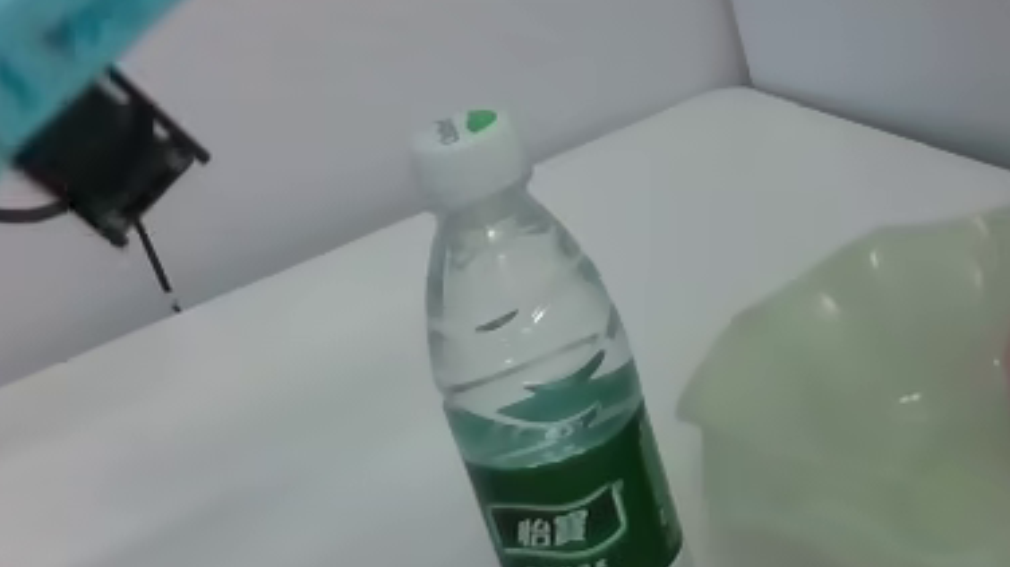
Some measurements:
Before I do anything, I need to know how wide the bottle cap is.
[a] 0.050 m
[b] 0.030 m
[c] 0.144 m
[d] 0.085 m
Answer: [b] 0.030 m
